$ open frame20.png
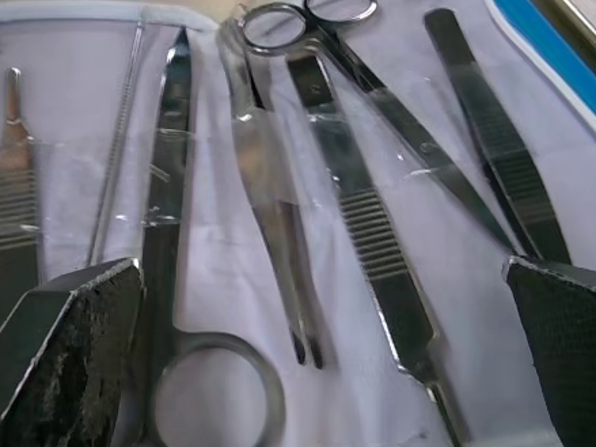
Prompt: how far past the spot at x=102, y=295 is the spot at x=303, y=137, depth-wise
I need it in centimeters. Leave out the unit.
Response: 6

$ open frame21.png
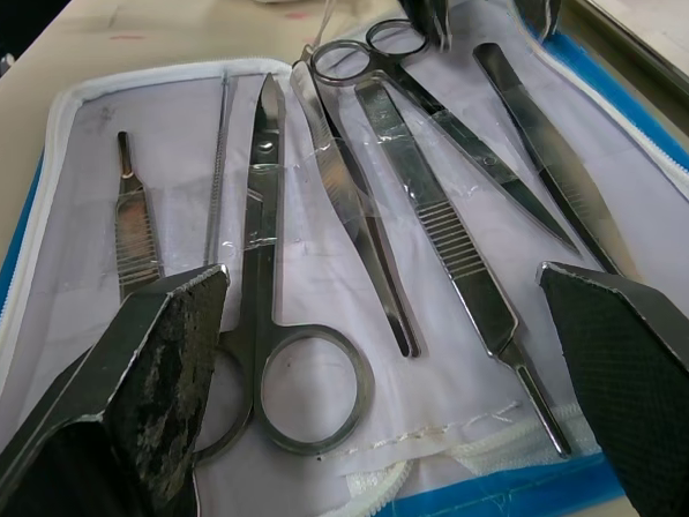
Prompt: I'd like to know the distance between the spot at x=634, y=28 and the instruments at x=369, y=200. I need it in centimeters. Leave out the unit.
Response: 15

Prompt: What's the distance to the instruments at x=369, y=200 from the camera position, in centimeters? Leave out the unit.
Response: 12

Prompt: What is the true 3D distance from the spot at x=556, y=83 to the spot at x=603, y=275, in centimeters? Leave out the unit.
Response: 9

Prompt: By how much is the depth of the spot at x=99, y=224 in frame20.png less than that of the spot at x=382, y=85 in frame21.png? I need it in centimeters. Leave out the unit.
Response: 4

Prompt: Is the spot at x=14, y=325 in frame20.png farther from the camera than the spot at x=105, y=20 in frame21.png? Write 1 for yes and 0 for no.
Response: 0

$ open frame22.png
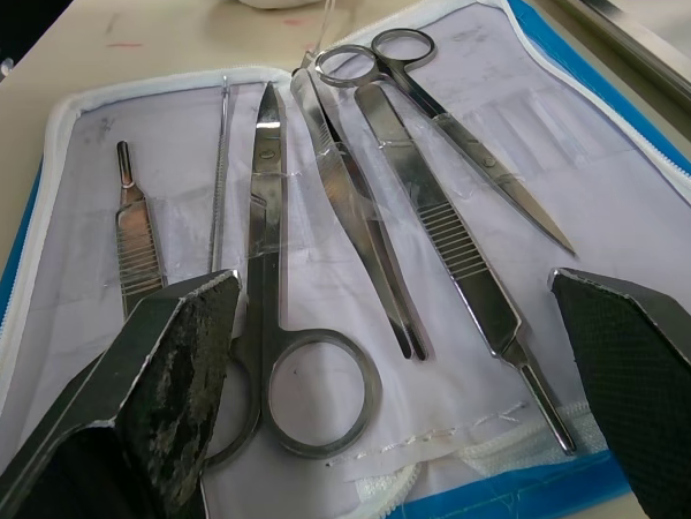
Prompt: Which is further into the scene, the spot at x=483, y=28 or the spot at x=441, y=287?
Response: spot at x=483, y=28

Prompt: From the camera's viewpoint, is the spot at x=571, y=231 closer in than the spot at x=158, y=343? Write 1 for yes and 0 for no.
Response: 0

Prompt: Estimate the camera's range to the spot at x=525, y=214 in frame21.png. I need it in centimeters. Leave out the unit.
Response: 11

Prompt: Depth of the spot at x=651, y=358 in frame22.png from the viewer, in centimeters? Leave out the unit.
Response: 7

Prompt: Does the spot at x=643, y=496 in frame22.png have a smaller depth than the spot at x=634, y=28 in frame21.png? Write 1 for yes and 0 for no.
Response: 1

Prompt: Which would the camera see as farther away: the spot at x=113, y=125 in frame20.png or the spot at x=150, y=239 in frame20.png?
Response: spot at x=113, y=125 in frame20.png

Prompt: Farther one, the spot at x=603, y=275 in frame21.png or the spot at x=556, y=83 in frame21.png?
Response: spot at x=556, y=83 in frame21.png

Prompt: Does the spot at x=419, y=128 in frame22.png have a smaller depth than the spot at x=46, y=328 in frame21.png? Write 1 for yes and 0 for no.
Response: 0

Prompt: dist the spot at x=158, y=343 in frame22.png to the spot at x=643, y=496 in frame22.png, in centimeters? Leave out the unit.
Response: 8

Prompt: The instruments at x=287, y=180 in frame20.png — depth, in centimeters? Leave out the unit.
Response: 13

